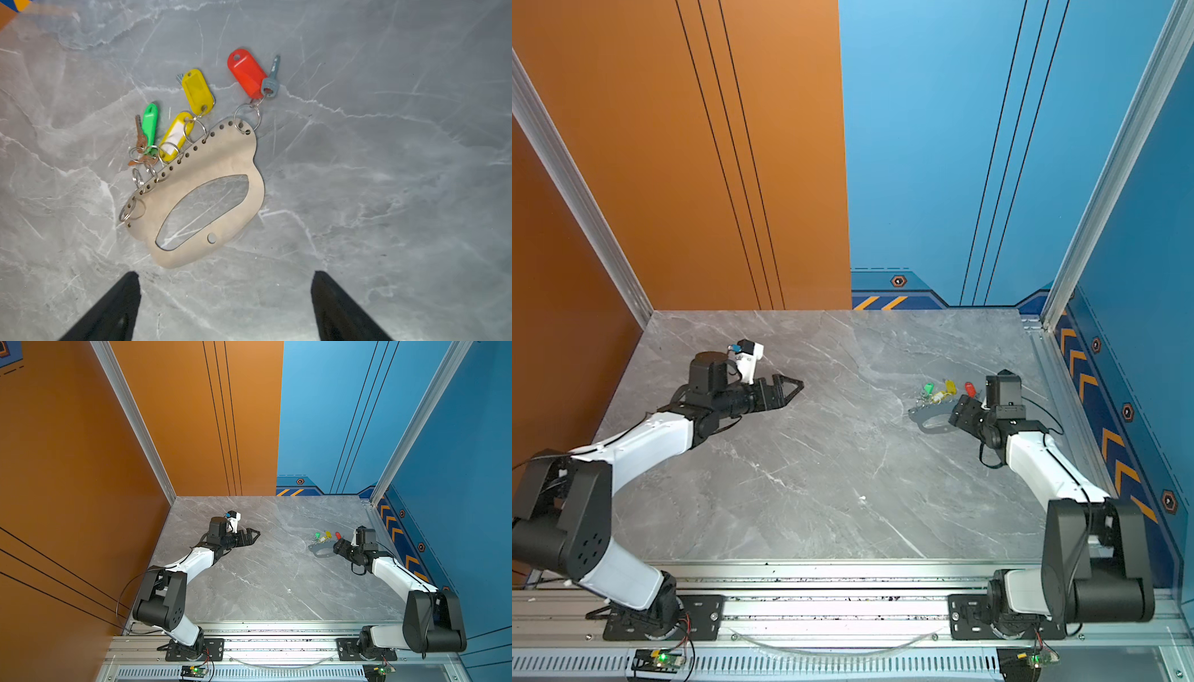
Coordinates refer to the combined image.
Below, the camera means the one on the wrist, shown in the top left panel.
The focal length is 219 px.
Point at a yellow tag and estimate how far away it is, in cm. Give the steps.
Position in the image: (197, 92)
Edge pixels: (187, 97), (208, 87)
Apparent size = sqrt((208 - 187)^2 + (97 - 87)^2) = 23 px
Actual size: about 2.2 cm
Distance from the camera = focal length * actual size / apparent size = 219 * 2.2 / 23 = 20.9 cm
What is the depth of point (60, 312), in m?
0.23
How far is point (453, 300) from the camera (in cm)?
12.6
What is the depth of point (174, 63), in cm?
22.7
